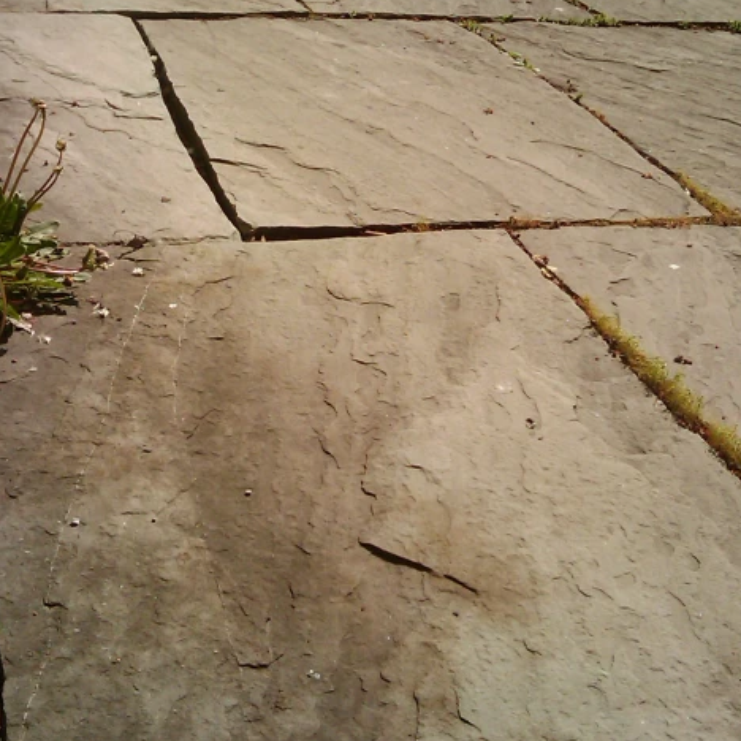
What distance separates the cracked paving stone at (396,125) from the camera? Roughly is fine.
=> 182 cm
